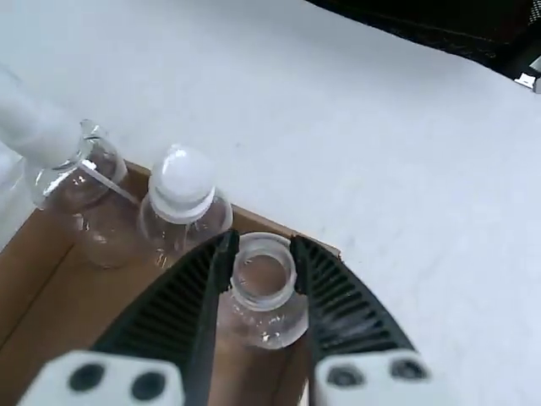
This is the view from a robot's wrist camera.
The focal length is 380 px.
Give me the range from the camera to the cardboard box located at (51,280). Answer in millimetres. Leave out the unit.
236
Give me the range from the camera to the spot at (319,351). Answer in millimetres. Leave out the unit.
86
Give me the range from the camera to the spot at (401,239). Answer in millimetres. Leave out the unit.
279
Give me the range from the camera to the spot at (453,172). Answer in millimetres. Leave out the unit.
312
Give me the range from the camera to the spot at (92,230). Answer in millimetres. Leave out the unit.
197
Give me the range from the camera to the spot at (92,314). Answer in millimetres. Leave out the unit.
232
